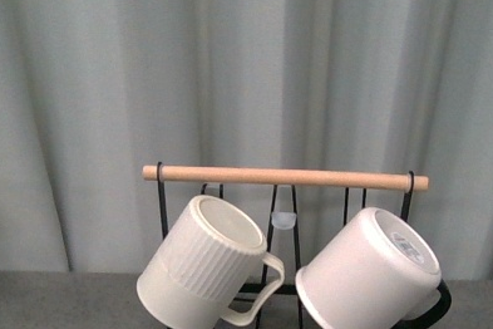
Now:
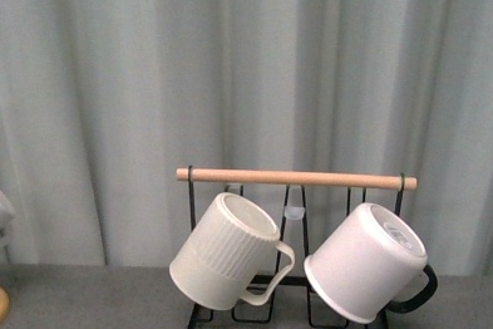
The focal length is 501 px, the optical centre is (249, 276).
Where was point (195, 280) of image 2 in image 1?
[166, 301]
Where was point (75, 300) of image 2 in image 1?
[32, 316]
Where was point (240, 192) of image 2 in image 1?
[219, 193]
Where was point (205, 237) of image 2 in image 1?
[176, 251]
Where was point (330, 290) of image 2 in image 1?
[326, 312]
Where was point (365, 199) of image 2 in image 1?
[366, 198]
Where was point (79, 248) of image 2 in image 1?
[38, 251]
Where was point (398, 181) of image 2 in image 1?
[406, 181]
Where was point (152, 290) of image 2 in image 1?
[121, 302]
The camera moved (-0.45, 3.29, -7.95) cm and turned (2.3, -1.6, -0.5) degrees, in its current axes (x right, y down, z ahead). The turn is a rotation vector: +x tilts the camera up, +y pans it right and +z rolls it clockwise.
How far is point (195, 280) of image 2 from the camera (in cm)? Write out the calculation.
Same point in image 1: (166, 301)
Lens distortion: small
Without the rotation = (166, 301) rotated by (-2.3, 1.6, 0.5) degrees = (180, 320)
Parallax in y = 320 - 280 = 40 px
Pixels from centre = 320 - 276 = 44 px
Depth = (focal length · move down - pixels from centre · move ahead) / parallax = (501 · 3.29 - 44 · (-7.95)) / 40 = (1648.29 - (-349.8)) / 40 = 1998.09 / 40 = 50.0 cm
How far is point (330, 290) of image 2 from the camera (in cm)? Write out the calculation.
Same point in image 1: (326, 312)
Lens distortion: small
Without the rotation = (326, 312) rotated by (-2.3, 1.6, 0.5) degrees = (340, 333)
Parallax in y = 333 - 290 = 43 px
Pixels from centre = 333 - 276 = 57 px
Depth = (focal length · move down - pixels from centre · move ahead) / parallax = (501 · 3.29 - 57 · (-7.95)) / 43 = (1648.29 - (-453.15)) / 43 = 2101.44 / 43 = 48.9 cm
